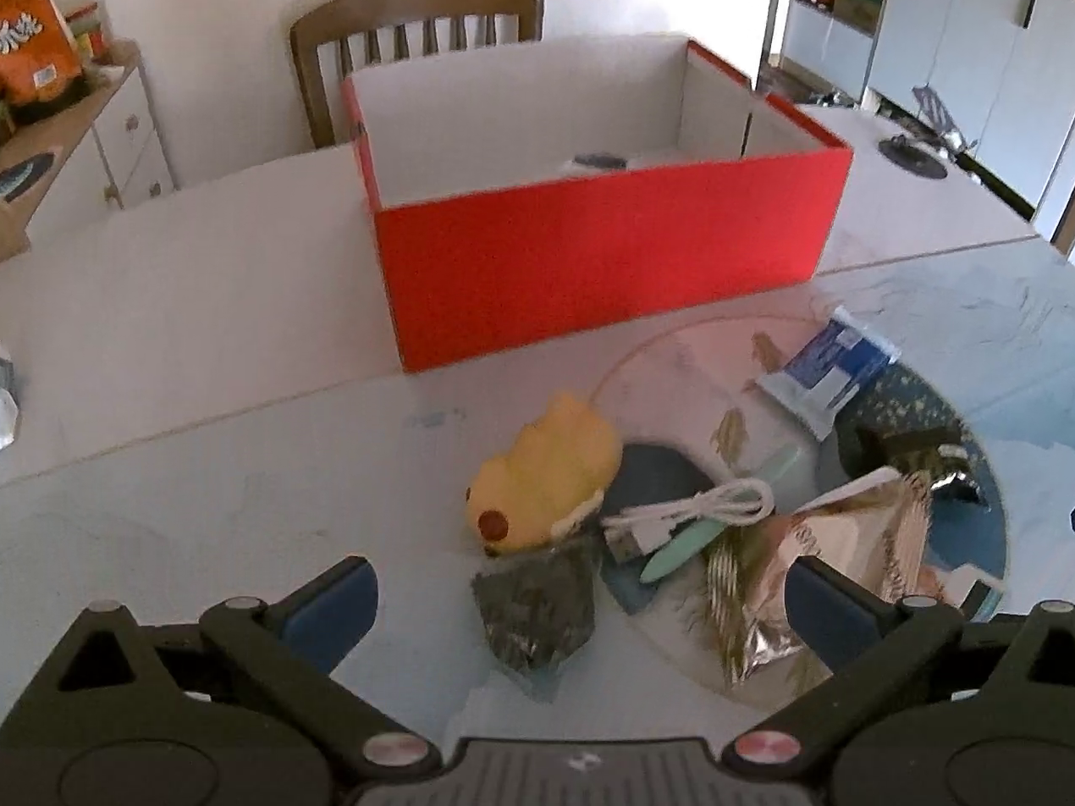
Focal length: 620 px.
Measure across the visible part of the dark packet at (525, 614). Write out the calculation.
True size ≈ 4.8 cm
Endpoints: (484, 630), (593, 590)
Size in pixels = √((593 - 484)² + (630 - 590)²) = 116 px
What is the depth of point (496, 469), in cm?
25.7
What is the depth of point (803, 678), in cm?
22.4
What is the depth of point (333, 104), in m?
1.010
